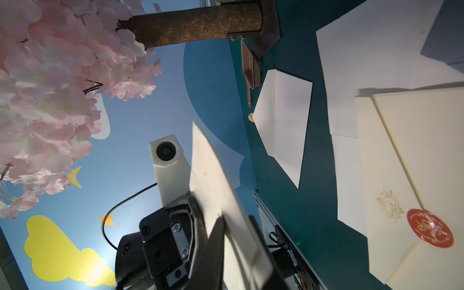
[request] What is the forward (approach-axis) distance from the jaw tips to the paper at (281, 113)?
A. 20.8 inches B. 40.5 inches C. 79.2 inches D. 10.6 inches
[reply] D. 10.6 inches
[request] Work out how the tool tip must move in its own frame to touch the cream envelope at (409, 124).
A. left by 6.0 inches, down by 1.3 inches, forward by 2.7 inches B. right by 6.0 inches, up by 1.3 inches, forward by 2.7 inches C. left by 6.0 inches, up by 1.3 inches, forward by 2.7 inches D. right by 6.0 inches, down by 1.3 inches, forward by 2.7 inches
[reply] B. right by 6.0 inches, up by 1.3 inches, forward by 2.7 inches
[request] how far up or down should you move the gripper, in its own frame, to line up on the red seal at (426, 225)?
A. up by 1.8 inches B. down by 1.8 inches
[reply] B. down by 1.8 inches
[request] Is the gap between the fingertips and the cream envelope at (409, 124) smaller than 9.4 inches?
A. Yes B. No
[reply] A. Yes
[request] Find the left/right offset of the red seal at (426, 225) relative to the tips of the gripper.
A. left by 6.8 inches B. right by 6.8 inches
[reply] B. right by 6.8 inches
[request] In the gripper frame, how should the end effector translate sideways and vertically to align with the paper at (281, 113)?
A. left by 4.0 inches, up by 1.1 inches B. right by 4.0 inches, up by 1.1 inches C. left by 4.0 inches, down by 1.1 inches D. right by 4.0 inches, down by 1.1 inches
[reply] D. right by 4.0 inches, down by 1.1 inches
